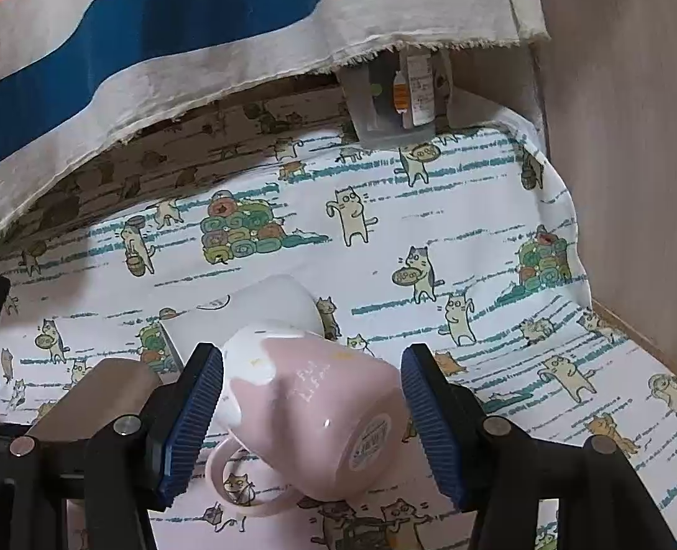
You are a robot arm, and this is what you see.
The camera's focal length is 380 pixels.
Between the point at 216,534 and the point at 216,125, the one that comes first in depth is the point at 216,534.
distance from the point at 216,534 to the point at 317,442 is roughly 10 cm
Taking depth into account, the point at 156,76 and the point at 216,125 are 21 cm apart.
